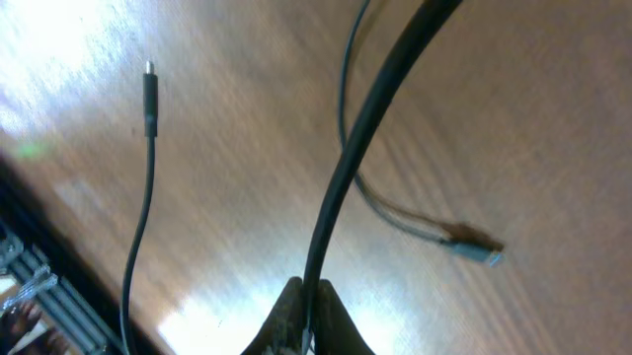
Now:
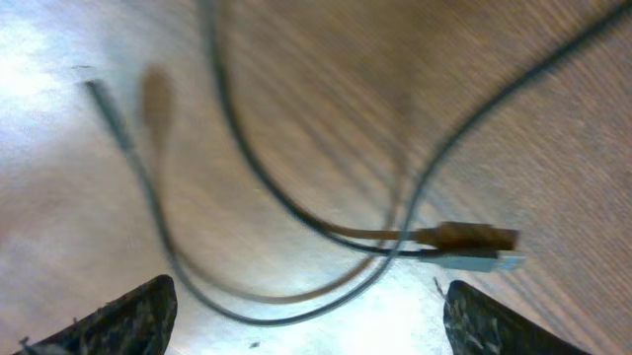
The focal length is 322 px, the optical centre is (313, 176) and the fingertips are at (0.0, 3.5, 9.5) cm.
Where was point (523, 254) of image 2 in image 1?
[503, 257]
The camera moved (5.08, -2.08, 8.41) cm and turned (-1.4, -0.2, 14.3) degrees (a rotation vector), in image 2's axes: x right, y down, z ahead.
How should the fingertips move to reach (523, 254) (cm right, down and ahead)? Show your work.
Same point in image 1: (503, 257)
Lens distortion: small
Without the rotation = (503, 257) rotated by (1.4, 0.2, -14.3) degrees = (517, 200)
Disparity in y = 200 − 254 = -54 px
Pixels from centre = 200 − 176 = 24 px
Depth = (focal length × move down − pixels from centre × move ahead) / disparity = (322 × (-2.08) − 24 × 8.41) / (-54) = (-669.76 − 201.84) / (-54) = -871.6 / (-54) = 16.1 cm
Right of the camera ≈ 10.7 cm
Down from the camera ≈ 4.0 cm
Offset = (right, down, depth) − fingertips = (10.7, 4.0, 16.1) − (0.0, 3.5, 9.5) = (10.7, 0.5, 6.6) cm
Between the fingers? no
